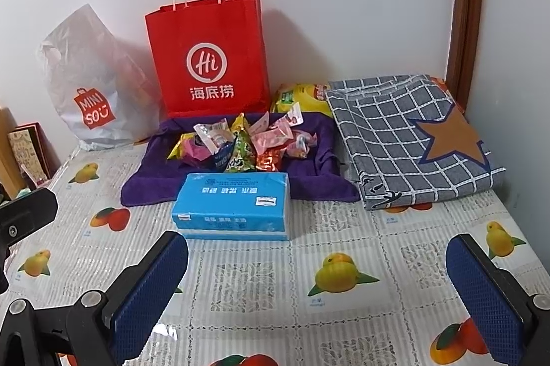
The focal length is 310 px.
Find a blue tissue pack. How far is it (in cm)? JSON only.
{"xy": [232, 207], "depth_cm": 37.6}
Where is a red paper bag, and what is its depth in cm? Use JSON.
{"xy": [207, 53], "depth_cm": 54.4}
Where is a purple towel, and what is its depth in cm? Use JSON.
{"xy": [143, 177], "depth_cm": 45.4}
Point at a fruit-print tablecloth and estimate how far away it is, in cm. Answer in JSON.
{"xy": [336, 306], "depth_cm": 31.7}
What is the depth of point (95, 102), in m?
0.52
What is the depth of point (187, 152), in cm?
48.0
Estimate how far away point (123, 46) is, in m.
0.62
